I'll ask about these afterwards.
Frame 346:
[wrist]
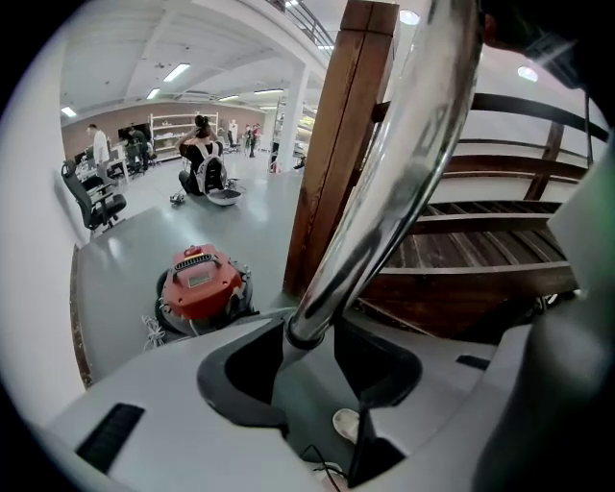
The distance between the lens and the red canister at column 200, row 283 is 32.8 cm.
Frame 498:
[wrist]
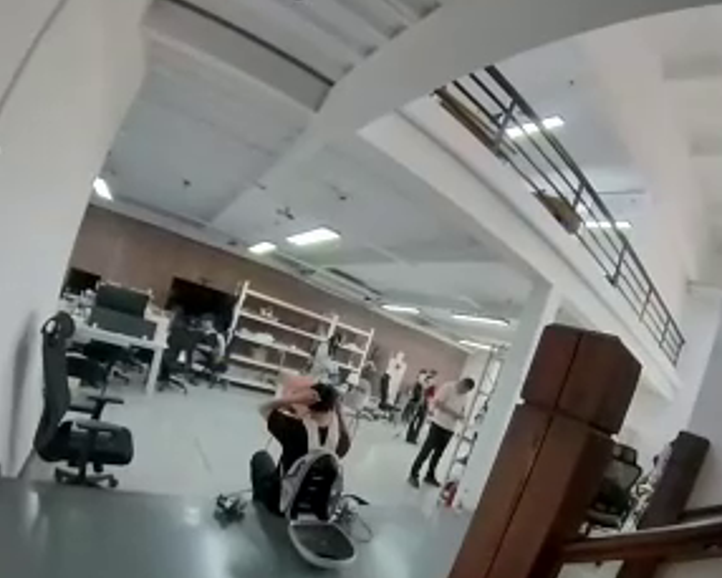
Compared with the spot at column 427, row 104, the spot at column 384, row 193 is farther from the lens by 119.2 cm.
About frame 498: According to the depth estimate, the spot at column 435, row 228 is 407.1 cm from the camera.
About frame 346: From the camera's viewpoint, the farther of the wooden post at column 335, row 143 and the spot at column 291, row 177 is the spot at column 291, row 177.
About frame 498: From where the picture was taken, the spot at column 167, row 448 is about 327.4 cm away.
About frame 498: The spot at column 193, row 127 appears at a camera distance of 354.7 cm.
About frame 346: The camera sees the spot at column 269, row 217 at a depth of 146.4 cm.
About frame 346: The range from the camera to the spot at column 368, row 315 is 84.9 cm.
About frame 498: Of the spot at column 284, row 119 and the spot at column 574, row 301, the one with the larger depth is the spot at column 574, row 301.
